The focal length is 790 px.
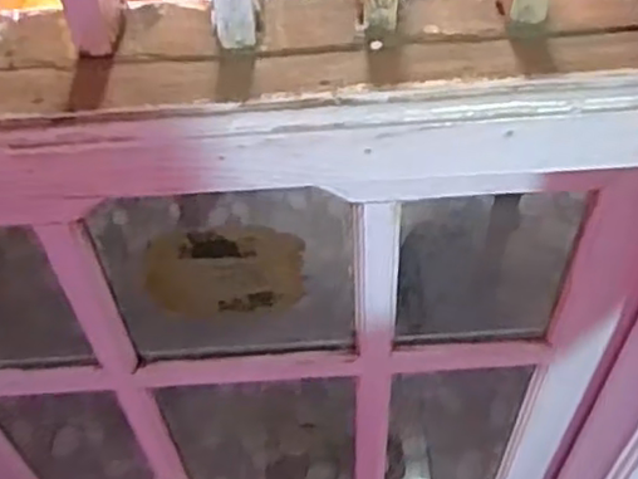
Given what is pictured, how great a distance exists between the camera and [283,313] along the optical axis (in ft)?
2.007

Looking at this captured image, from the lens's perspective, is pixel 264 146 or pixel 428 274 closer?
pixel 264 146

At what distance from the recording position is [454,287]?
898 mm

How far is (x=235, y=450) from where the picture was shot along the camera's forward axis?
201.1 cm

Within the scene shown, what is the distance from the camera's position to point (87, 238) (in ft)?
1.742

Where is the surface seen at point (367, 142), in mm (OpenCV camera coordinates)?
(22, -42, 361)

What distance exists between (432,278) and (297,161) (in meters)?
0.561

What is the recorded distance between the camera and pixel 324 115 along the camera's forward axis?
1.171 ft

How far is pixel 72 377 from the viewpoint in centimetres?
71.1

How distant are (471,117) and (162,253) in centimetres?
26.7

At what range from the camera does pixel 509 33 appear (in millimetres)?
377

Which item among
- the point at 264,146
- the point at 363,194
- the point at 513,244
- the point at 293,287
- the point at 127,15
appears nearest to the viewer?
the point at 264,146

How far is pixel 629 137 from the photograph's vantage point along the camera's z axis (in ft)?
1.184

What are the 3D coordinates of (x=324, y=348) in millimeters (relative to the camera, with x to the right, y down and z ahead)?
(5, 90, 644)

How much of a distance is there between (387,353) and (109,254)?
0.233 meters

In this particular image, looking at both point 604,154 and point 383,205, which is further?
point 383,205

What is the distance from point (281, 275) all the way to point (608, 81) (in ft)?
0.933

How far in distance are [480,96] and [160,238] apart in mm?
264

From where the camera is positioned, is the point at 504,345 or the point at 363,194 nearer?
the point at 363,194

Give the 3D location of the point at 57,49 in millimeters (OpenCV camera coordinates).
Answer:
(-123, -88, 385)

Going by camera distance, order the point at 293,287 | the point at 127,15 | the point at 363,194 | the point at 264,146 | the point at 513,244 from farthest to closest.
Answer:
the point at 513,244 → the point at 293,287 → the point at 363,194 → the point at 127,15 → the point at 264,146

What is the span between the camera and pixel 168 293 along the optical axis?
58.3 cm

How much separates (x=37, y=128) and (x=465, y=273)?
61.0 centimetres
